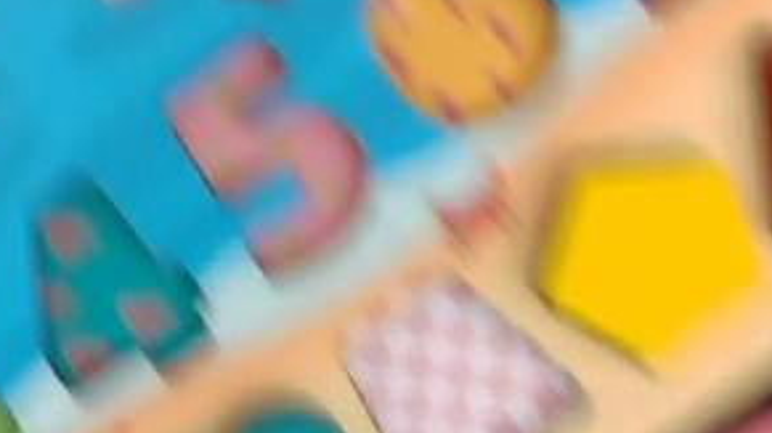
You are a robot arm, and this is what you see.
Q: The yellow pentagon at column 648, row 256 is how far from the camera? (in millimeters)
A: approximately 271 millimeters
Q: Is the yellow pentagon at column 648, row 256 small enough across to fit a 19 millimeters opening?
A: no
